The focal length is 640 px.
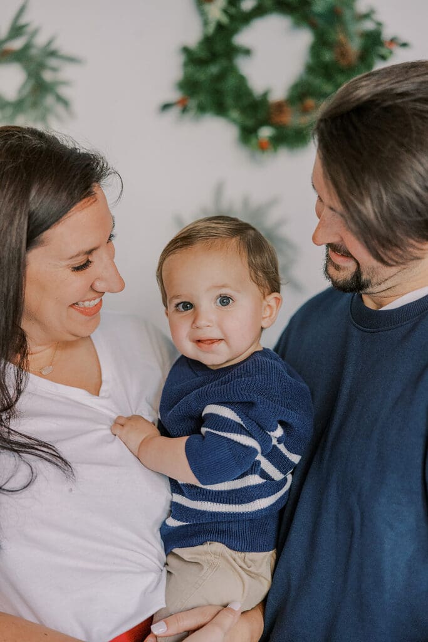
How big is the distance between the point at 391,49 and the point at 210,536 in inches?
81.3

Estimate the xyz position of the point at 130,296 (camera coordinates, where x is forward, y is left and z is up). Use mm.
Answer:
(2828, 373, 110)

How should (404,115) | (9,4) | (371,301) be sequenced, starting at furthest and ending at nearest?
1. (9,4)
2. (371,301)
3. (404,115)

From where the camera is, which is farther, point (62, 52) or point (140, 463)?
point (62, 52)

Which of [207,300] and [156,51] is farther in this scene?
[156,51]

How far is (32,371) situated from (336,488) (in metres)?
0.86

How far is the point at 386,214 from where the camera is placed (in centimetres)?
142

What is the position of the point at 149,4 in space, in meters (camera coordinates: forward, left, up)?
(2.62, 0.26, 1.30)

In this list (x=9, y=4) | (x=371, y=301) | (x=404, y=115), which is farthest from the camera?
(x=9, y=4)

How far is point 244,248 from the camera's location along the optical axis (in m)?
1.73

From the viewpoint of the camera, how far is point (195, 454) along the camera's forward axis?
5.10ft

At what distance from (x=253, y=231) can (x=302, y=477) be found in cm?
69

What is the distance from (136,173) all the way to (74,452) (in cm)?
150

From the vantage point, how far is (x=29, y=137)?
1.67 meters

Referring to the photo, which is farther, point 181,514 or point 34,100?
point 34,100

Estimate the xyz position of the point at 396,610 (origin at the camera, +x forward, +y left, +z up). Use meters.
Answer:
(1.47, -0.42, -0.67)

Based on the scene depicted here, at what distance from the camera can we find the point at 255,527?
5.45ft

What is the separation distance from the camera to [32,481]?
1524 millimetres

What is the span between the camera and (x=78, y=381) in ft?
5.84

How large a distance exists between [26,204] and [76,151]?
28cm

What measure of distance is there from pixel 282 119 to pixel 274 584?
6.11ft

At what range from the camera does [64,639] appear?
1.41 m

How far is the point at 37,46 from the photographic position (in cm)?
255
